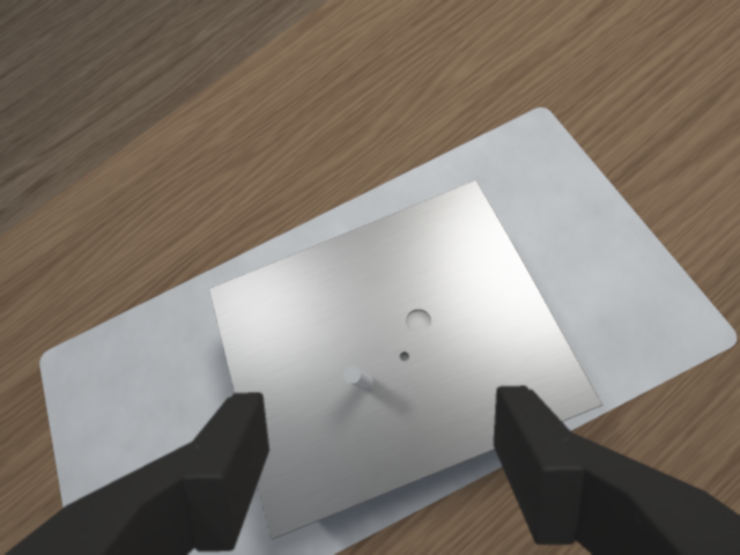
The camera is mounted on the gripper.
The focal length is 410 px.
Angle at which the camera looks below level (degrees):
70
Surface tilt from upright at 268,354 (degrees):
90
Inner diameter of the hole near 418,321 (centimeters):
1.4
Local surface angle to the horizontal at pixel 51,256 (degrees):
0
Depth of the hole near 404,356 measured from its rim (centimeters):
0.6
